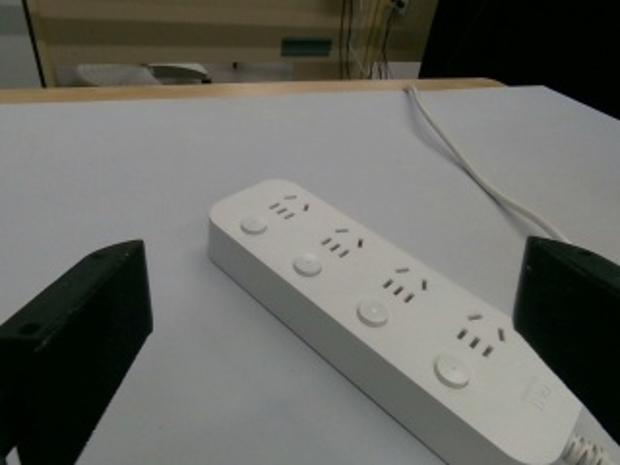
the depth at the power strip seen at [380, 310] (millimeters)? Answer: around 201 millimeters
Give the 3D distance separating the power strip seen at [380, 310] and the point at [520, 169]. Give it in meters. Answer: around 0.305 meters
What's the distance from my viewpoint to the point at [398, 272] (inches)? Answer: around 8.9 inches
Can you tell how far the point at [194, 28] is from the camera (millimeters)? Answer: around 1344 millimeters
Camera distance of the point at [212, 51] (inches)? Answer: around 55.5 inches
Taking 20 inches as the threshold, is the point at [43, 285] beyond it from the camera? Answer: no
